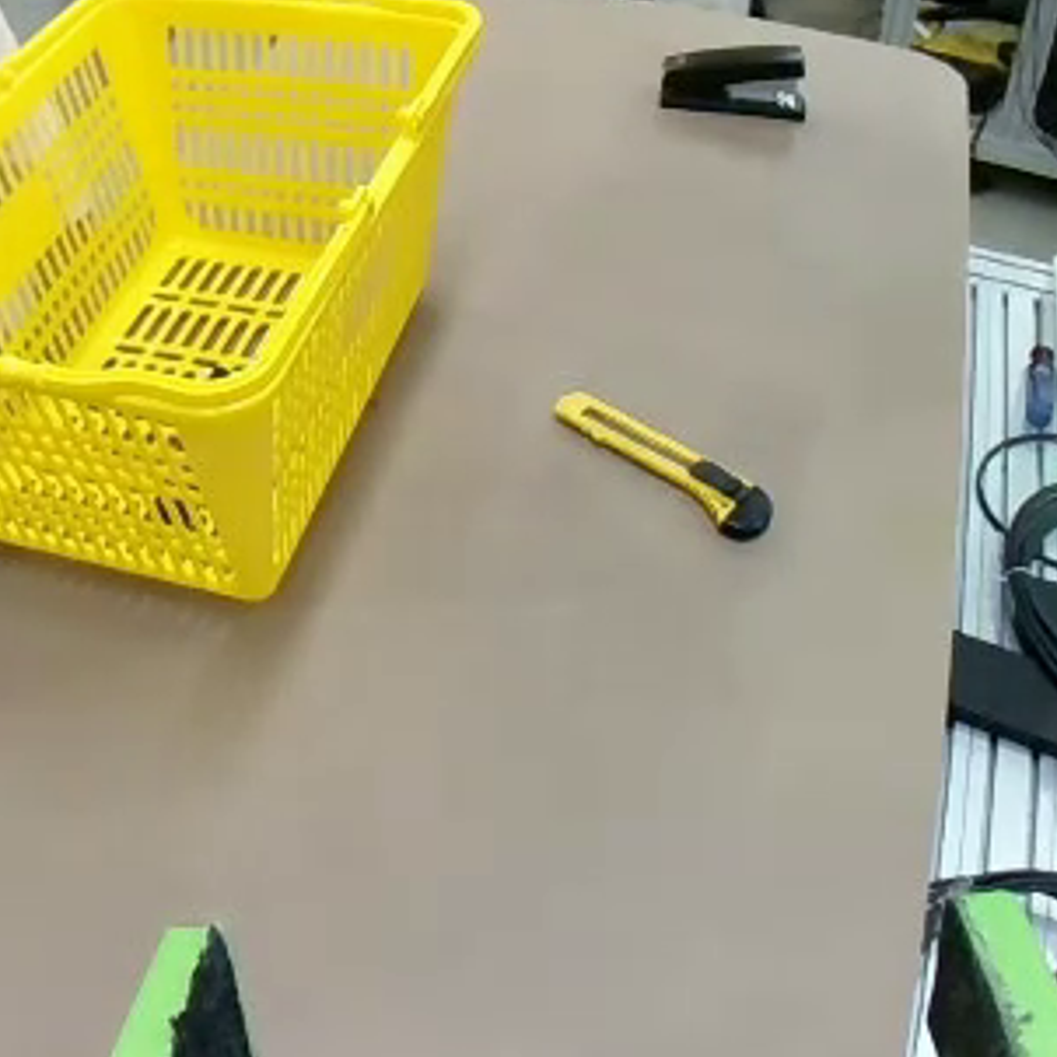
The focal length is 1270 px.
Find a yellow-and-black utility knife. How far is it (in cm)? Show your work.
Position in the image: (740, 505)
Edge pixels: (559, 409), (767, 525)
Apparent size = √((767 - 559)² + (525 - 409)²) = 238 px
True size ≈ 14.1 cm
Distance from the camera = focal length × true size / apparent size = 1270 × 14.1 / 238 = 75.2 cm
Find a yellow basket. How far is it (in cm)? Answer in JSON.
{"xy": [124, 302], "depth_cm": 78.2}
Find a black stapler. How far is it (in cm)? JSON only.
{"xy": [708, 82], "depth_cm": 95.9}
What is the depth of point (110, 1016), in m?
0.51
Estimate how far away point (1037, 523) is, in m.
0.89
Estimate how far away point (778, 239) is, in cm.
86.6
